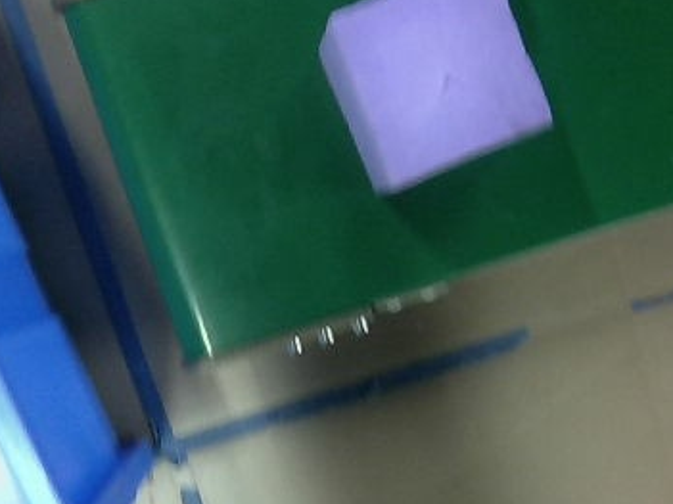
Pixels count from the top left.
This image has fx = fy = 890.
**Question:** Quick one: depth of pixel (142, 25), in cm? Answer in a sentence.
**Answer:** In camera coordinates, pixel (142, 25) has a depth of 34.8 cm.

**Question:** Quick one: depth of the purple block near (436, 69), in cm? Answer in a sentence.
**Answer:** In camera coordinates, the purple block near (436, 69) has a depth of 33.2 cm.

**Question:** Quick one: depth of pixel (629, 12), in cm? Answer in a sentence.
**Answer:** In camera coordinates, pixel (629, 12) has a depth of 35.5 cm.

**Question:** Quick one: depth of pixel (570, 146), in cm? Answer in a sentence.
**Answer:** In camera coordinates, pixel (570, 146) has a depth of 35.6 cm.

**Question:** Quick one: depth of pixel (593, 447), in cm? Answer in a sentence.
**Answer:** In camera coordinates, pixel (593, 447) has a depth of 43.7 cm.

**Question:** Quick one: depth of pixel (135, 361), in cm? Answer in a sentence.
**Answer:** In camera coordinates, pixel (135, 361) has a depth of 42.7 cm.

